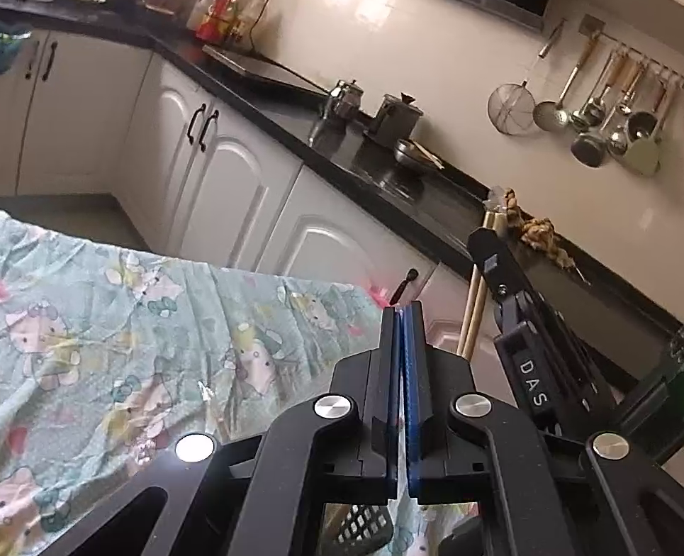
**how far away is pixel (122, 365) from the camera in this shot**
around 46 centimeters

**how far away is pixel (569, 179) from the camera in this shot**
around 113 centimeters

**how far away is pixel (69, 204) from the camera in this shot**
around 140 centimeters

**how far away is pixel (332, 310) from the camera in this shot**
around 75 centimeters

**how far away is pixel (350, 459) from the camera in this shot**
around 8 centimeters

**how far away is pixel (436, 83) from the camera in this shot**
around 130 centimeters

